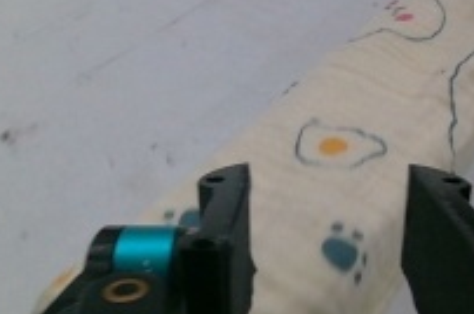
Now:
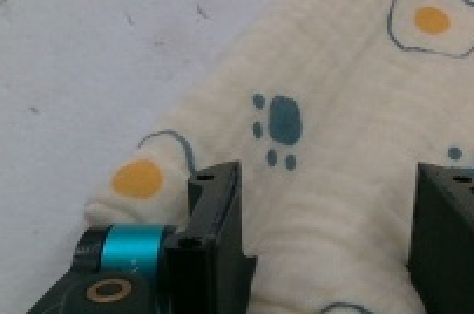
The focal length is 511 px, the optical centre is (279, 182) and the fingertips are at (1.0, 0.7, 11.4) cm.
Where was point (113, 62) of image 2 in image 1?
[93, 199]
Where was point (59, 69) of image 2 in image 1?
[50, 201]
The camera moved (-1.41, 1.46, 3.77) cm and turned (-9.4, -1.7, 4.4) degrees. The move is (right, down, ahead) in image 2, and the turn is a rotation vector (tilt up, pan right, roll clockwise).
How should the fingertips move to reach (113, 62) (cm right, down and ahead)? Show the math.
In image 1: (93, 199)
Lens distortion: small
With the camera's turn undone = (93, 199) rotated by (9.4, 1.7, -4.4) degrees = (108, 129)
Parallax in y = 129 - 62 = 67 px
Pixels from centre = 129 - 182 = -53 px
Depth = (focal length * move down - pixels from centre * move ahead) / parallax = (511 * 1.46 - (-53) * 3.77) / 67 = (746.06 - (-199.81)) / 67 = 945.87 / 67 = 14.1 cm
Right of the camera = (x - centre x) * depth / focal length = (113 - 279) * 14.1 / 511 = -4.6 cm
Down from the camera = (y - centre y) * depth / focal length = (62 - 182) * 14.1 / 511 = -3.3 cm
Offset = (right, down, depth) - fingertips = (-4.6, -3.3, 14.1) - (1.0, 0.7, 11.4) = (-5.6, -4.0, 2.7) cm
Between the fingers? no
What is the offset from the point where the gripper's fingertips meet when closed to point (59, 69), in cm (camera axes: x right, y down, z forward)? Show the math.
In image 1: (50, 201)
Lens distortion: small
With the camera's turn undone = (50, 201) rotated by (9.4, 1.7, -4.4) degrees = (66, 134)
Parallax in y = 134 - 69 = 65 px
Pixels from centre = 134 - 182 = -48 px
Depth = (focal length * move down - pixels from centre * move ahead) / parallax = (511 * 1.46 - (-48) * 3.77) / 65 = (746.06 - (-180.96)) / 65 = 927.02 / 65 = 14.3 cm
Right of the camera = (x - centre x) * depth / focal length = (59 - 279) * 14.3 / 511 = -6.2 cm
Down from the camera = (y - centre y) * depth / focal length = (69 - 182) * 14.3 / 511 = -3.2 cm
Offset = (right, down, depth) - fingertips = (-6.2, -3.2, 14.3) - (1.0, 0.7, 11.4) = (-7.2, -3.9, 2.9) cm
Between the fingers? no
